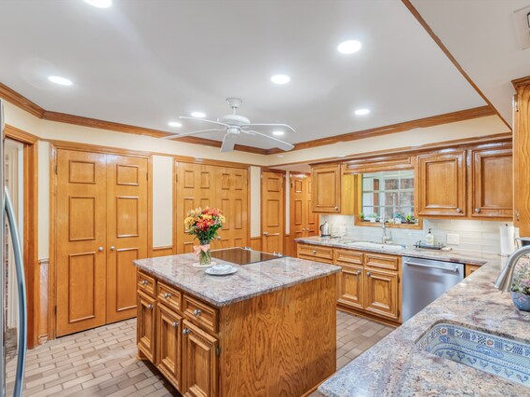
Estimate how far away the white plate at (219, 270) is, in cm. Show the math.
Endpoints: (205, 270), (237, 270)
Physical size ≈ 26.2 cm
Size in the image = 237 - 205 = 32 px
Focal length ≈ 290 px
Depth = focal length × physical size / size in the image = 290 × 26.2 / 32 = 237.4 cm
